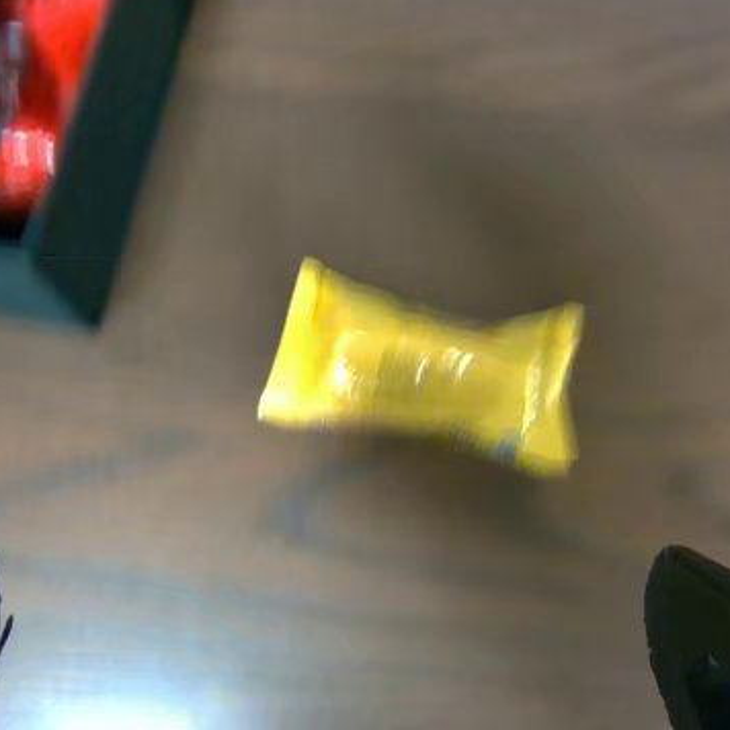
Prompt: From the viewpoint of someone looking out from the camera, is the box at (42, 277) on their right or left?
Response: Left

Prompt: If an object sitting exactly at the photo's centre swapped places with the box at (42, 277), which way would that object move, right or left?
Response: Left

